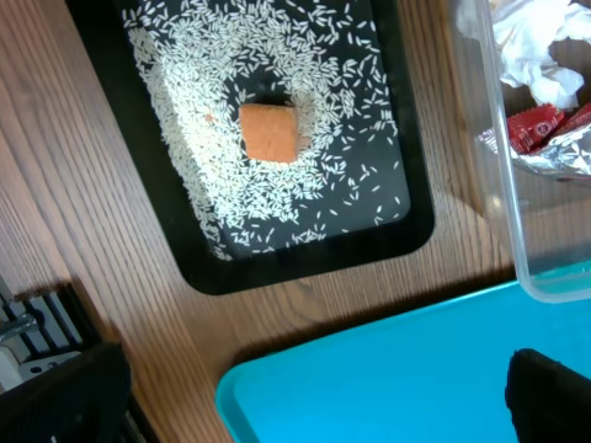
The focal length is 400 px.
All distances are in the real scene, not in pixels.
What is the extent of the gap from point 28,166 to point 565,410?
373 mm

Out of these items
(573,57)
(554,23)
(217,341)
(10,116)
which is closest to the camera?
(554,23)

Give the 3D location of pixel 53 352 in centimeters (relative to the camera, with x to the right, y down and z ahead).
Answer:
(-21.0, 11.4, 35.7)

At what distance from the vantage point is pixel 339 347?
1.160ft

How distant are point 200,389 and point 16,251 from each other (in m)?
0.20

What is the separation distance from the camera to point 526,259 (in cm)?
21.0

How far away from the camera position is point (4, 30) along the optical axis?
0.29 meters

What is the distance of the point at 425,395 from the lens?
36.2cm

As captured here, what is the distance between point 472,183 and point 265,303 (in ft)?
0.64

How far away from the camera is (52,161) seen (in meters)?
0.32

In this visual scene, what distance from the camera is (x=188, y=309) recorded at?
1.176 ft

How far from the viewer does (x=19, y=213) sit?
342 mm

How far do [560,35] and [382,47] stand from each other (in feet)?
0.35

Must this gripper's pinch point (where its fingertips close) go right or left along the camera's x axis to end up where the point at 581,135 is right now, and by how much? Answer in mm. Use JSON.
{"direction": "right", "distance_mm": 169}

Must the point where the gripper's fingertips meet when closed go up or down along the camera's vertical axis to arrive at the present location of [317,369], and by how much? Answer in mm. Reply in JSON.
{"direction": "down", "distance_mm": 102}

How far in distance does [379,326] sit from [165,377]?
0.21 metres

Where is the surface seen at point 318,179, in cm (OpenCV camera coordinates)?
(1.8, -3.2, 30.2)

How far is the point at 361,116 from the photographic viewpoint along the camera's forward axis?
0.28m

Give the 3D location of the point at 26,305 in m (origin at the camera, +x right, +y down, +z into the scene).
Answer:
(-0.228, 0.072, 0.350)

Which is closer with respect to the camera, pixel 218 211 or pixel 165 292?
pixel 218 211

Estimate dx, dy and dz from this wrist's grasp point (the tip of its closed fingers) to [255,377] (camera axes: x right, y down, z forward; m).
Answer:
(-0.042, 0.111, 0.280)

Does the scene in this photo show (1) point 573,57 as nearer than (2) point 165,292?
Yes

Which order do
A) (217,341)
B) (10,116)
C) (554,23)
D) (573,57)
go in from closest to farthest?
(554,23), (573,57), (10,116), (217,341)

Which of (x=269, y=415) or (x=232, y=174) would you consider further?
(x=269, y=415)

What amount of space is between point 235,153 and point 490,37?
0.18 meters

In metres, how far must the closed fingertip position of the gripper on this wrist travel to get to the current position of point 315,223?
0.22

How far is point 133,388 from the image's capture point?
0.40 metres
